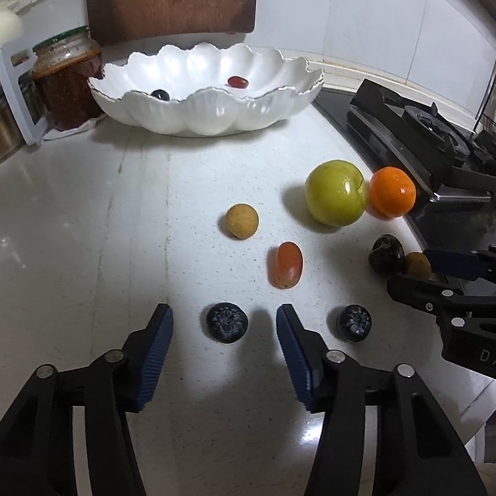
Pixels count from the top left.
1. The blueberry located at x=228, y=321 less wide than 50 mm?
Yes
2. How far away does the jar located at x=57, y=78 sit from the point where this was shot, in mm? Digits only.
202
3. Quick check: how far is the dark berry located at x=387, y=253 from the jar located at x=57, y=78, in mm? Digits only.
384
